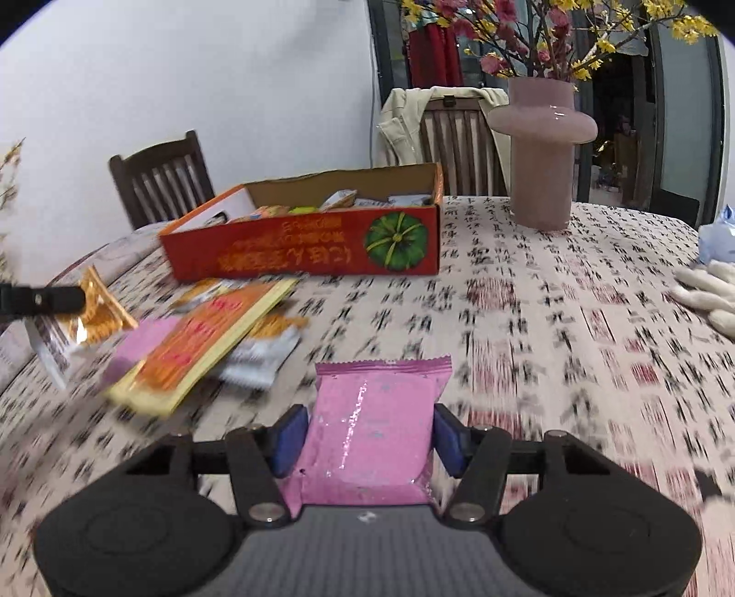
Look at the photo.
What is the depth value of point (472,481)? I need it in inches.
2.6 inches
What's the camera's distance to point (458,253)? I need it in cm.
34.7 centimeters
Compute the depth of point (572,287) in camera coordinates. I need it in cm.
27.3 centimeters
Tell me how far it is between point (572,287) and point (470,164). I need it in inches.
38.8 inches
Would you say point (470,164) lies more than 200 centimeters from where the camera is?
no
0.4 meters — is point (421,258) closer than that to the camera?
yes
